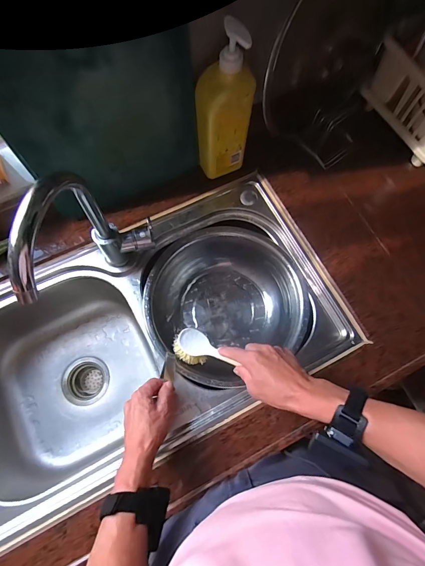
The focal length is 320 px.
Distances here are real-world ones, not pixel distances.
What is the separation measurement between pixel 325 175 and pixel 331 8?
28.2 cm

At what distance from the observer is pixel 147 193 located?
0.680 metres

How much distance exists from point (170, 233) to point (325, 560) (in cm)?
55.6

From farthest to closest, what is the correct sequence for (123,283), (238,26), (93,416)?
(93,416)
(123,283)
(238,26)

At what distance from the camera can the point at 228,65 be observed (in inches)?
19.29

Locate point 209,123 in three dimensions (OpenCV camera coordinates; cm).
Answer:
(-0.6, -27.5, 55.6)

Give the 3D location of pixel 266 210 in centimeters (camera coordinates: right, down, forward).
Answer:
(11.6, -15.6, 69.5)

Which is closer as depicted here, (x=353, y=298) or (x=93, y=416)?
(x=353, y=298)

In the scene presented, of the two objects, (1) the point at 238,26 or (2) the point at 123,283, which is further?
(2) the point at 123,283

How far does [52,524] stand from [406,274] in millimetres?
752

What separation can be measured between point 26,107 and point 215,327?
49.7 cm

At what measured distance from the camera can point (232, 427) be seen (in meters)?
0.548

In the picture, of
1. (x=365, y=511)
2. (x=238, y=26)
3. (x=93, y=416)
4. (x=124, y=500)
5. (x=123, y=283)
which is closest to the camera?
(x=365, y=511)

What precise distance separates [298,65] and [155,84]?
0.806 ft

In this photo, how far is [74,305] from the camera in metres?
0.792

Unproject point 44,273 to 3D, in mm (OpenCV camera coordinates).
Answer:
(-324, -19, 623)

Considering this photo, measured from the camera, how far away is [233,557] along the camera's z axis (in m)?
0.279

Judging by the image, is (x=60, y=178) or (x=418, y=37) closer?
(x=60, y=178)

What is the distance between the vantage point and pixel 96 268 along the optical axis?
25.81 inches

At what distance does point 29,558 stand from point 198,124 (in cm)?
75.2

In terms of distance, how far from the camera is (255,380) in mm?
458

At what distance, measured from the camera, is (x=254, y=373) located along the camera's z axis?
0.461 m

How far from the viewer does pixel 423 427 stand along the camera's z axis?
35.0 centimetres
